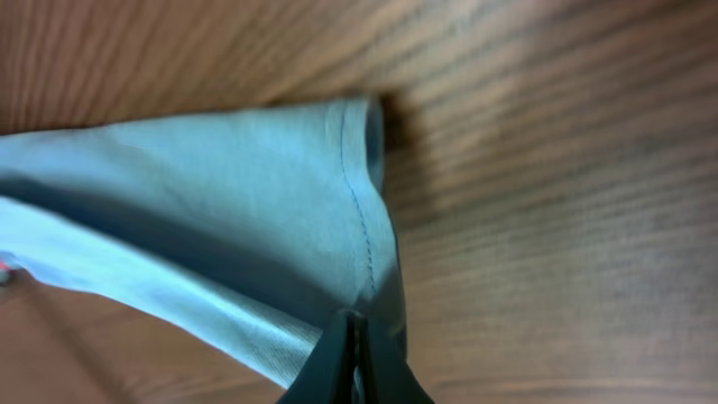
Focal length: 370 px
Prompt: How distant is pixel (195,376) from pixel (274,28)?
[a] 171 millimeters
[b] 347 millimeters
[c] 84 millimeters
[d] 705 millimeters
Response: b

Prompt: How distant is pixel (163,331) from pixel (493,236)?
[a] 1000 millimeters
[b] 466 millimeters
[c] 683 millimeters
[d] 318 millimeters
Response: d

Prompt: How distant is pixel (47,102) from pixel (284,101)?
[a] 38 millimeters
[b] 83 millimeters
[c] 17 millimeters
[d] 182 millimeters
Response: d

